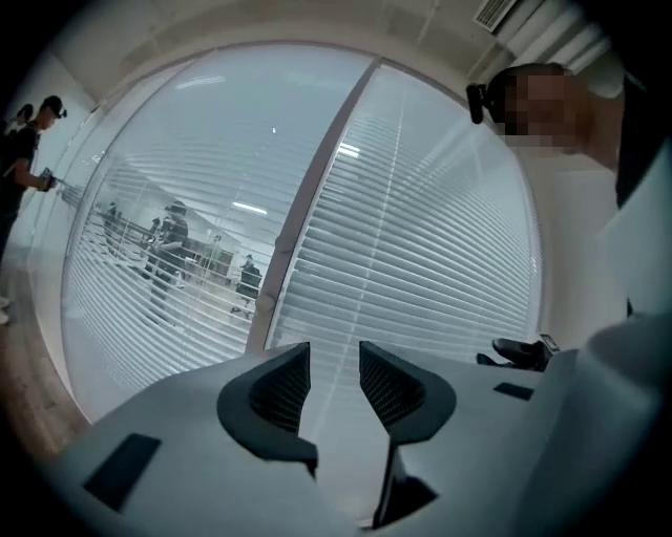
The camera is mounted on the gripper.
Input: Is it more than 0.2 m from the camera to the spot at pixel <316, 246>?
Output: yes
Input: How far off is the spot at pixel <420, 259> from whoever took this picture (m)? Number only.
Output: 0.341
Input: Camera-to-spot at pixel <352, 353> range (m)? Number only.
Output: 0.294
Input: Work out how far the spot at pixel <257, 156> is from the camera's viewpoint. Use m. Number only.
Output: 0.307
Input: Are the camera and the spot at pixel <361, 271> separated by more than 0.6 m?
Output: no
